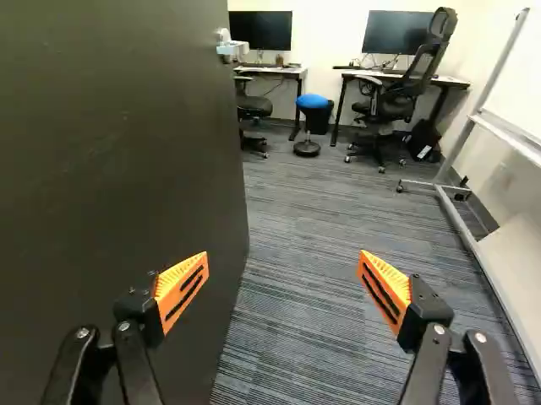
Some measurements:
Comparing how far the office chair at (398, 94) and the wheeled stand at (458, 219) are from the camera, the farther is the office chair.
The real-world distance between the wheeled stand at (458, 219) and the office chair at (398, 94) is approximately 3.8 feet.
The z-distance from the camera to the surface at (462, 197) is 5.6 feet.
